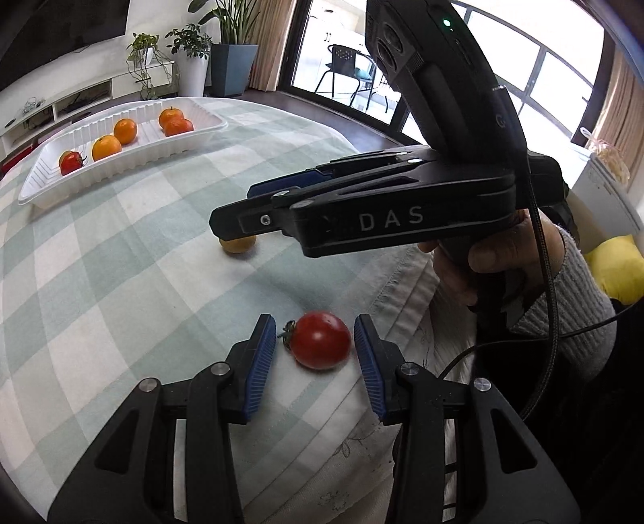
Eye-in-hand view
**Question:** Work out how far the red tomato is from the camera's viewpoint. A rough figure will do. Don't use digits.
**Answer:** Eleven centimetres

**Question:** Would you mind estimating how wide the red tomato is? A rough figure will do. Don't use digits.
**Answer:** Three centimetres

